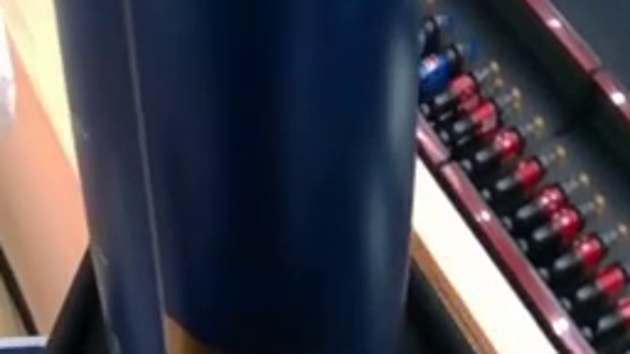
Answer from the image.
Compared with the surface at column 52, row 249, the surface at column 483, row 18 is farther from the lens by 1.92m.
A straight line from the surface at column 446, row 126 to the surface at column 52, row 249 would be 1.86m long.
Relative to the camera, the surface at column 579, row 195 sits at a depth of 2.06m.
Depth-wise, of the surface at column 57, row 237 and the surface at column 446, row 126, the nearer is the surface at column 57, row 237.
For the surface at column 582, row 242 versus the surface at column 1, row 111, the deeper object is the surface at column 582, row 242.
